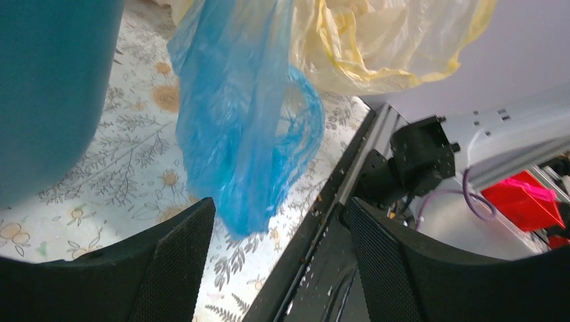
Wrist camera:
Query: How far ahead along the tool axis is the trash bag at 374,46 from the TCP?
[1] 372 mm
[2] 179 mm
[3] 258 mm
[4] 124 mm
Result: [1]
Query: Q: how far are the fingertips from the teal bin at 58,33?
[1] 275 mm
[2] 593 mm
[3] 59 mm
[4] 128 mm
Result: [4]
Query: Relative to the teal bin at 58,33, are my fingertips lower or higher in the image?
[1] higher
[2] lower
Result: [2]
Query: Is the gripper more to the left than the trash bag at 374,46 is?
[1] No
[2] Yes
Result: [2]
